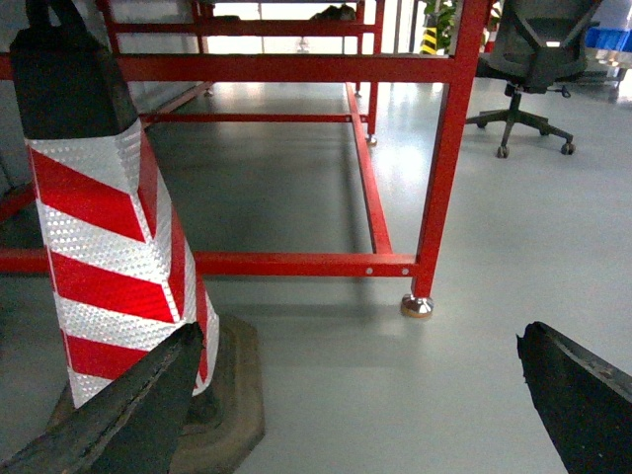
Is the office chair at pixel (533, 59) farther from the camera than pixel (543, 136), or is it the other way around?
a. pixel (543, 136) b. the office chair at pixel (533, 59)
a
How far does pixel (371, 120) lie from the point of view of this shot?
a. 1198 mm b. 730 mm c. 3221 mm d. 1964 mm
d
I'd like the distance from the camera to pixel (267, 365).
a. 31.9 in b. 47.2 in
a
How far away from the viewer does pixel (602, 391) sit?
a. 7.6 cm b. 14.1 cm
a
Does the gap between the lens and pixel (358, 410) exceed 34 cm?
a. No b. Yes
b
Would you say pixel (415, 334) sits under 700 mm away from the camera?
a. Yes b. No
b
